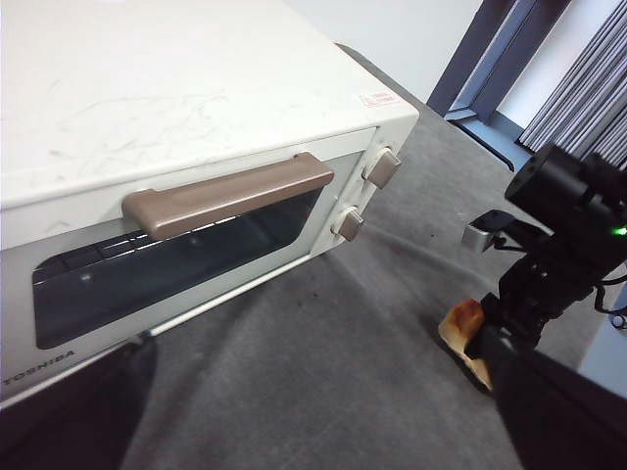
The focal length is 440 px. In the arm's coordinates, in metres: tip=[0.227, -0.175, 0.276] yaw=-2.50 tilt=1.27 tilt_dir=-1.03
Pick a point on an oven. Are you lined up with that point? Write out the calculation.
Oven: at (177, 109)
Where the gripper would land, going straight down: below the picture
Error right in the picture ≈ -0.079 m
Error up in the picture ≈ 0.171 m
Picture right, in the arm's axes = (cos(yaw), sin(yaw)) = (cos(-2.50), sin(-2.50)) = (-0.801, -0.598)
Picture up, in the arm's axes = (-sin(yaw), cos(yaw)) = (0.598, -0.801)
Move = error right × picture right + error up × picture up = -0.079 × (-0.801, -0.598) + 0.171 × (0.598, -0.801) = (0.166, -0.090) m
Goal = tip + move = (0.227, -0.175) + (0.166, -0.090) = (0.393, -0.265) m
Distance to move = √(0.166² + (-0.090)²) = 0.189 m
Lined up (within 0.02 m)? 0.189 ≥ 0.02, so no
